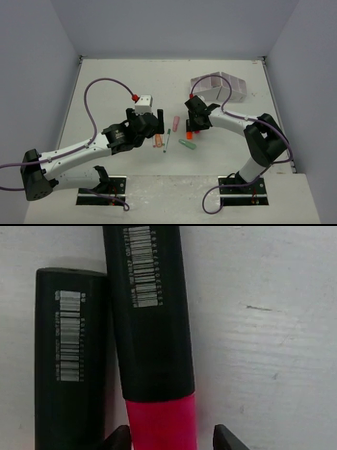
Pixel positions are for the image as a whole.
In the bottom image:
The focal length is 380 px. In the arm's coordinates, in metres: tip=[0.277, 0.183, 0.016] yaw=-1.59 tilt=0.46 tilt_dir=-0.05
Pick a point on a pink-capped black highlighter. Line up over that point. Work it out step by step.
Pink-capped black highlighter: pixel (149, 315)
Spot straight below the gripper: (172, 425)
Error right in the picture ≈ -0.007 m
Error up in the picture ≈ 0.045 m
Picture right, in the arm's axes = (cos(yaw), sin(yaw)) = (cos(-1.59), sin(-1.59)) = (-0.019, -1.000)
Picture up, in the arm's axes = (-sin(yaw), cos(yaw)) = (1.000, -0.019)
Move = error right × picture right + error up × picture up = -0.007 × (-0.019, -1.000) + 0.045 × (1.000, -0.019) = (0.045, 0.006) m
Target = tip + move = (0.277, 0.183) + (0.045, 0.006) = (0.322, 0.189) m
Length of the move = √(0.045² + 0.006²) = 0.045 m
Already lined up (within 0.02 m)? 0.045 ≥ 0.02, so no
